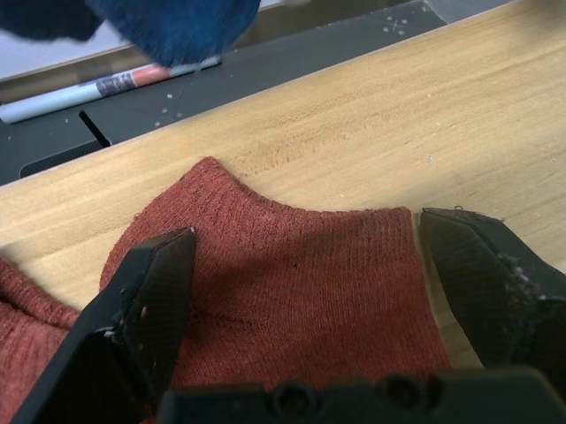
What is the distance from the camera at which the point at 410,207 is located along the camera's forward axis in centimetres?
11.1

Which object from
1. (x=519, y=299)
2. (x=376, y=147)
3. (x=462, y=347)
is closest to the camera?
(x=519, y=299)

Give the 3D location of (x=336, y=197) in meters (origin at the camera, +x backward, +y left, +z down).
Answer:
(-0.116, -0.017, -0.004)

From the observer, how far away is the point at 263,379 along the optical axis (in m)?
0.09

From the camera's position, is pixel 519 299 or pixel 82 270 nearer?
pixel 519 299

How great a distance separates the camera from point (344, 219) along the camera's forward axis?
0.355 feet

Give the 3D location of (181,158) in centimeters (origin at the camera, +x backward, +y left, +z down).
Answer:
(-12.2, 3.6, -1.8)

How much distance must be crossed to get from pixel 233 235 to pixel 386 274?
4.6 centimetres

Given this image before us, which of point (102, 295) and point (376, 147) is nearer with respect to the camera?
point (102, 295)

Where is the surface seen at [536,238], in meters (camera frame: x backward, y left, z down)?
(-0.107, -0.078, 0.009)

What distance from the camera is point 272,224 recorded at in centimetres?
10.6

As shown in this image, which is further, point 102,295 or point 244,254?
point 244,254

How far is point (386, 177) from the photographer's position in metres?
0.12

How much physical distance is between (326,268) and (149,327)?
0.165 feet

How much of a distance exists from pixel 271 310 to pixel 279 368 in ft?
0.05

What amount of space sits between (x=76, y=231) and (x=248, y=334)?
66 mm

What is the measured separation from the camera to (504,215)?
110 millimetres

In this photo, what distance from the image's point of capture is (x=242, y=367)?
0.09 metres

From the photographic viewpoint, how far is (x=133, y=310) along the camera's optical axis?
0.210 ft

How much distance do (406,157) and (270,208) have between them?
0.05m

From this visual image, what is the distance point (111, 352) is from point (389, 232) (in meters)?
0.08

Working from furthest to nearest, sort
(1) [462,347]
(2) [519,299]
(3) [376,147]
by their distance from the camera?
(3) [376,147]
(1) [462,347]
(2) [519,299]

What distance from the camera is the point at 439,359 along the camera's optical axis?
8.9 centimetres
